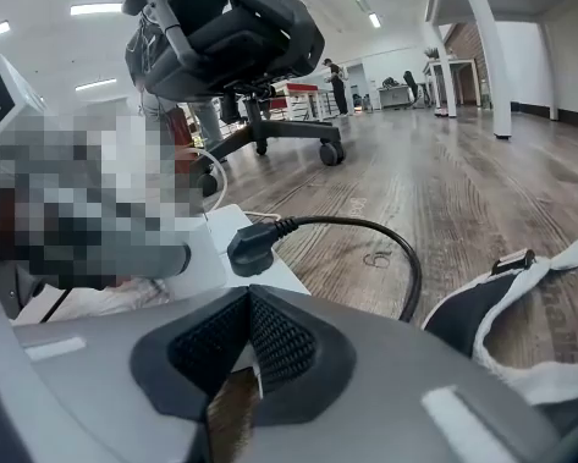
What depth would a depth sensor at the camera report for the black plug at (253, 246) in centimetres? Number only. 13.6
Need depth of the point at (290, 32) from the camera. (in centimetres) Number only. 30.4
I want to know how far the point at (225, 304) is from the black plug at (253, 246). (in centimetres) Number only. 5.4
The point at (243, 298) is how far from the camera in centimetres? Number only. 10.4
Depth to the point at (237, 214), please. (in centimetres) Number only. 24.4
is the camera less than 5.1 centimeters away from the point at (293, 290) No
